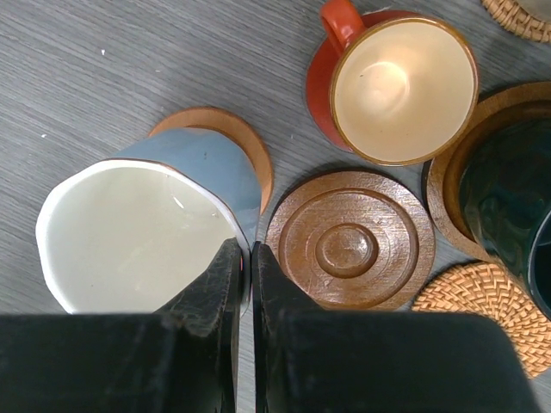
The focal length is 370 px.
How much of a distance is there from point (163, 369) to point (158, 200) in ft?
0.50

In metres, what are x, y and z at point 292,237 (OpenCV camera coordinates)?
(0.011, 0.020, 0.247)

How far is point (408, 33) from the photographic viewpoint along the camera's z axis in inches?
6.32

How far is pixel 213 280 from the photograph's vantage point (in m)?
0.10

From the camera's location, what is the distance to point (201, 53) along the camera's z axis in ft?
0.73

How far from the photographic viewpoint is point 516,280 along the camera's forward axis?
169 millimetres

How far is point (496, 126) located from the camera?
0.22m

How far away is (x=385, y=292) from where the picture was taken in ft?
0.84

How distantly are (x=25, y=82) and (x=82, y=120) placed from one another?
4.4 cm

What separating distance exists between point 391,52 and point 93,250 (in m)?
0.15

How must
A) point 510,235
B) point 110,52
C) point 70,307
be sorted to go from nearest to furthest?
point 70,307 → point 510,235 → point 110,52

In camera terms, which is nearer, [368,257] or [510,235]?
[510,235]

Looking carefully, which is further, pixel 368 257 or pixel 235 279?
pixel 368 257

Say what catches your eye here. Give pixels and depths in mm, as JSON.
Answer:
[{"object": "red mug", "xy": [401, 79], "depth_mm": 168}, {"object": "tan coaster", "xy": [218, 119], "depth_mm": 228}]

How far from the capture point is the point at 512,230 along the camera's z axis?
166 millimetres

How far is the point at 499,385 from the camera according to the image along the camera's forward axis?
0.03 m

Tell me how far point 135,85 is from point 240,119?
0.07 metres

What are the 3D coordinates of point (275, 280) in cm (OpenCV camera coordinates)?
(0.0, 2.0, 10.1)
